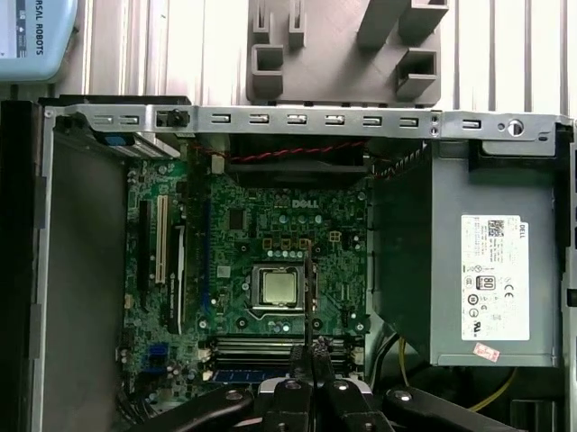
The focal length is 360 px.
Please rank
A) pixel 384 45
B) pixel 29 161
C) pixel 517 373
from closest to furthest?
pixel 29 161 → pixel 517 373 → pixel 384 45

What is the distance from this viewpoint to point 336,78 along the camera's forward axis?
1.236 feet

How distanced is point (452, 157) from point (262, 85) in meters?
0.208

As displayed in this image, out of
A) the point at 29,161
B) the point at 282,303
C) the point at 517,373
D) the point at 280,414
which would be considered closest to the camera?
the point at 280,414

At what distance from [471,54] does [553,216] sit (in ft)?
0.803

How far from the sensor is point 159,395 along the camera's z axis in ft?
1.154

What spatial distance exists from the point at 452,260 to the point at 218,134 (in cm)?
16.2

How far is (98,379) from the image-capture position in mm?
313

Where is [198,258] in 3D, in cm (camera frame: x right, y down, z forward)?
(-8.0, 3.4, 32.3)

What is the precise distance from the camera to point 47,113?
0.212 m

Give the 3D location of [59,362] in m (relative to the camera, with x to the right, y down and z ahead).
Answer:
(-0.165, 0.102, 0.255)

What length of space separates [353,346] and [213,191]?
211mm

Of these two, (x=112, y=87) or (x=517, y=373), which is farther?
(x=112, y=87)

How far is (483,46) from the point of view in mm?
385

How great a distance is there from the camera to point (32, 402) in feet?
0.678

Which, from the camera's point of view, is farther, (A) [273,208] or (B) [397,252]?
(A) [273,208]

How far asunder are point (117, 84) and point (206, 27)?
0.371ft

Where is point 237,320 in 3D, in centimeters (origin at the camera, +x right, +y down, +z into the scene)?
(-5.0, 10.0, 35.8)

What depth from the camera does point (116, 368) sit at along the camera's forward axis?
1.129 feet

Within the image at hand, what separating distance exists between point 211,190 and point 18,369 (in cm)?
21.3

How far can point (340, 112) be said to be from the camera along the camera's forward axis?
0.681 feet

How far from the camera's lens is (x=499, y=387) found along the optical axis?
0.935ft
